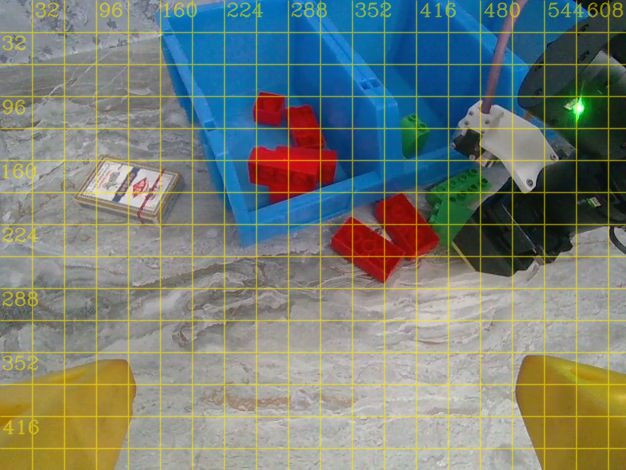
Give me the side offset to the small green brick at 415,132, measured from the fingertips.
right 10.3 centimetres
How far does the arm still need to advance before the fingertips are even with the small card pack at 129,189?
approx. 29.2 centimetres
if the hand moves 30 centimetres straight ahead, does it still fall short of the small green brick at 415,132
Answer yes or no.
yes
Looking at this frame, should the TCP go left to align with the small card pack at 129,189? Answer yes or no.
yes
